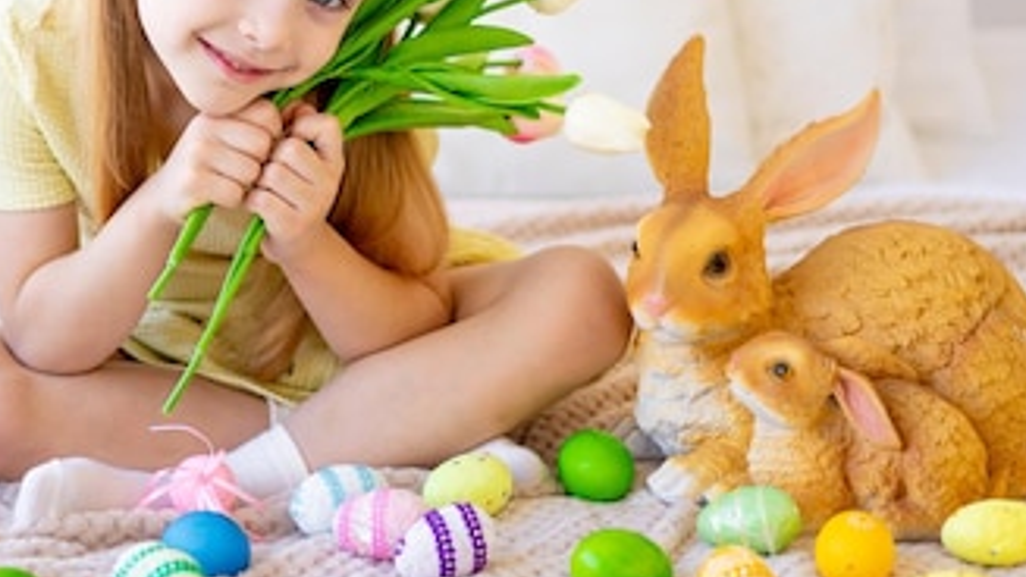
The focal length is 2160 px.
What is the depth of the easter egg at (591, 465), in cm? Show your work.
Edge pixels: (555, 465), (636, 465)
Real size ≈ 5.0 cm
Apparent size = 636 - 555 = 81 px
Distance from the camera = focal length · real size / apparent size = 2160 · 5.0 / 81 = 133.3 cm
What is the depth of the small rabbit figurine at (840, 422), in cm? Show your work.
Edge pixels: (727, 386), (989, 494)
Real size ≈ 16.2 cm
Apparent size = √((989 - 727)² + (494 - 386)²) = 283 px
Distance from the camera = focal length · real size / apparent size = 2160 · 16.2 / 283 = 123.6 cm
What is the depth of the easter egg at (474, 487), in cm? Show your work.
Edge pixels: (423, 483), (514, 482)
Real size ≈ 5.4 cm
Apparent size = √((514 - 423)² + (483 - 482)²) = 91 px
Distance from the camera = focal length · real size / apparent size = 2160 · 5.4 / 91 = 128.2 cm
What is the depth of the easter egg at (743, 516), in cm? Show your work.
Edge pixels: (699, 512), (803, 529)
Real size ≈ 6.0 cm
Apparent size = √((803 - 699)² + (529 - 512)²) = 105 px
Distance from the camera = focal length · real size / apparent size = 2160 · 6.0 / 105 = 123.4 cm
